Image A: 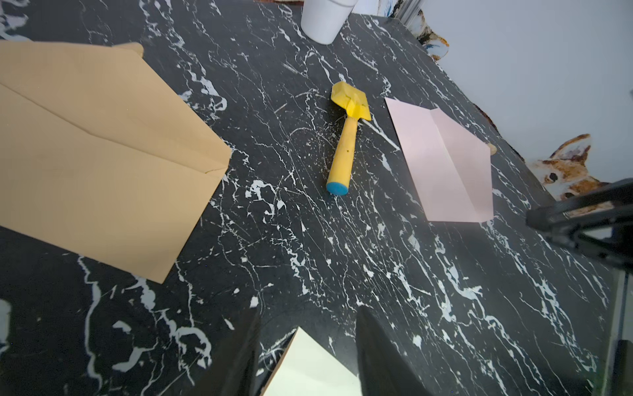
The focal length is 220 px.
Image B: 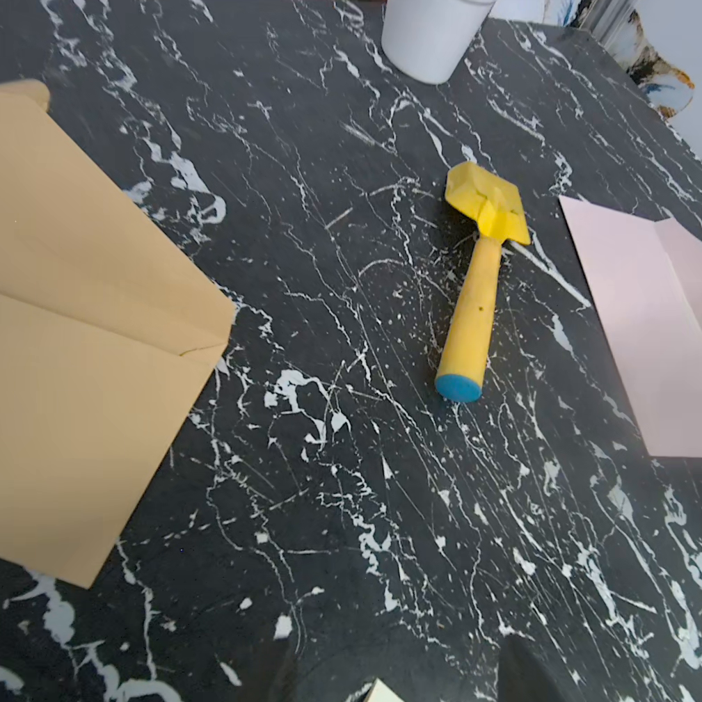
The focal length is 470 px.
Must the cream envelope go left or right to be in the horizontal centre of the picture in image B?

left

